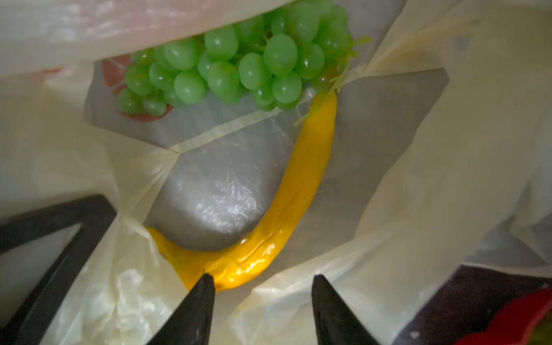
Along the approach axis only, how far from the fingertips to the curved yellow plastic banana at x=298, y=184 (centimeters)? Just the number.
6.4
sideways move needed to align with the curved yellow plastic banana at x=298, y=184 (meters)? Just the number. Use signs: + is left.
-0.027
